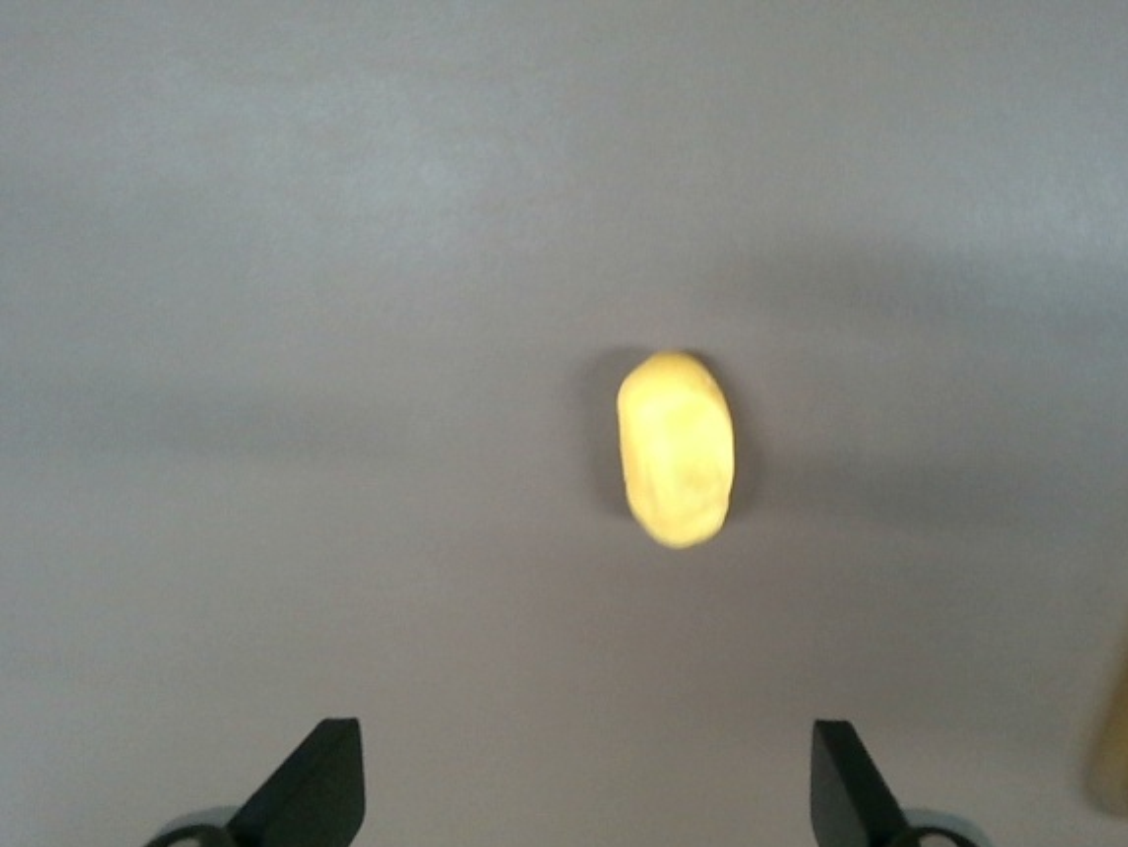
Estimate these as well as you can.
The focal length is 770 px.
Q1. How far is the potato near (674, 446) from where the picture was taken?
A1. about 13.4 in

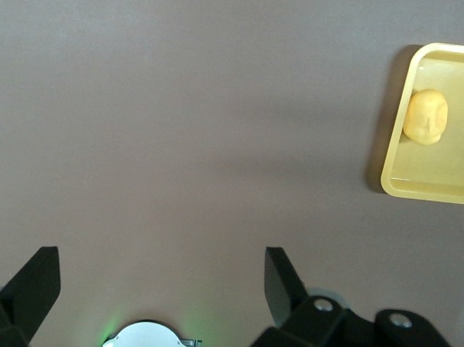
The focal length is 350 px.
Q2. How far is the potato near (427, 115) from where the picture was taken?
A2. about 21.8 in

